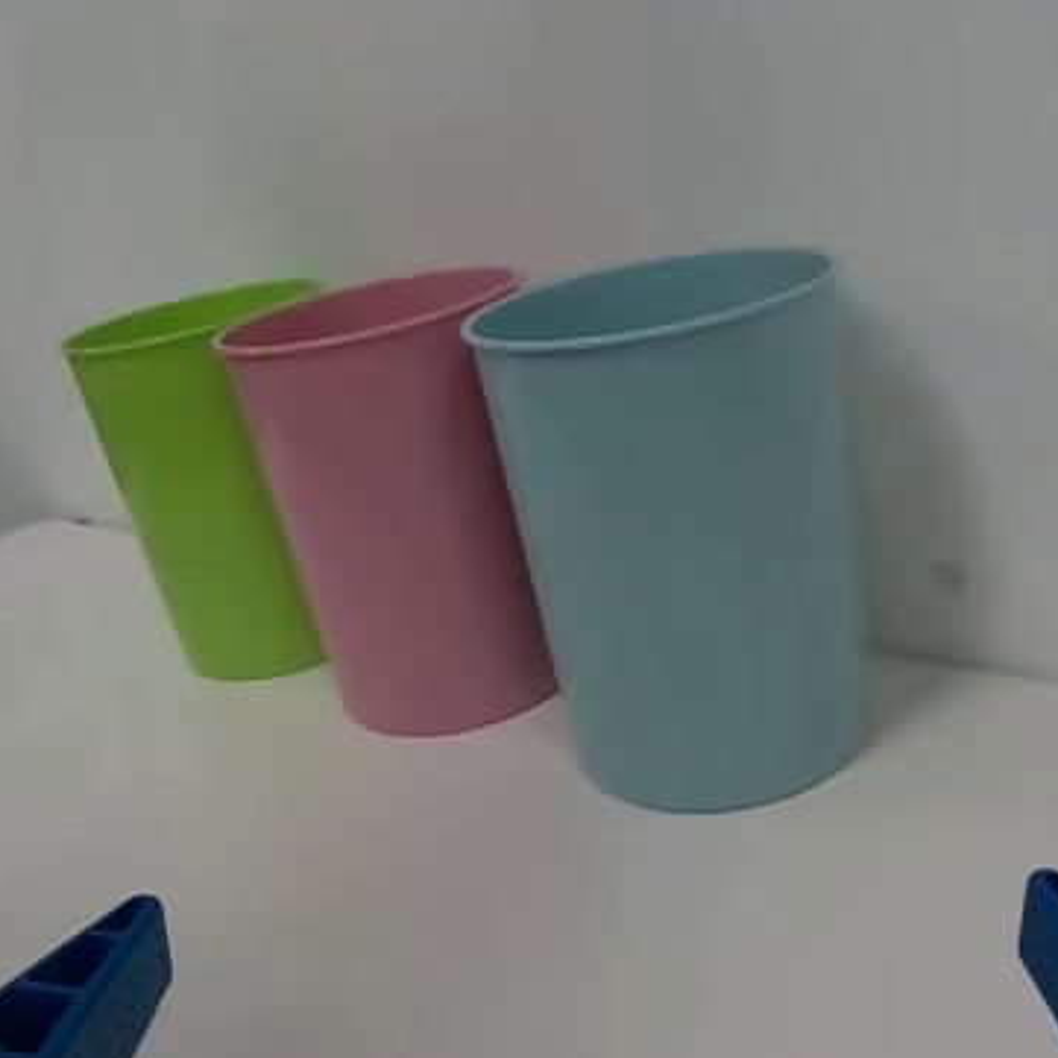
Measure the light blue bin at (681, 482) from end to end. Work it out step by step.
Physical span ≈ 26.5 cm
Edge pixels: (639, 264), (773, 799)
Span in pixels = √((773 − 639)² + (799 − 264)²) = 552 px
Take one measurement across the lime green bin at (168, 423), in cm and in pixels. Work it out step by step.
Physical span ≈ 26.5 cm
Edge pixels: (187, 300), (266, 676)
Span in pixels = √((266 − 187)² + (676 − 300)²) = 384 px
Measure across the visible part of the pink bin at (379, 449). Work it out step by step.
Physical span ≈ 26.7 cm
Edge pixels: (363, 285), (452, 730)
Span in pixels = √((452 − 363)² + (730 − 285)²) = 454 px
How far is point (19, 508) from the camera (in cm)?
120.3
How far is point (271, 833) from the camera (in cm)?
57.3
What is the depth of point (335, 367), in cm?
53.8
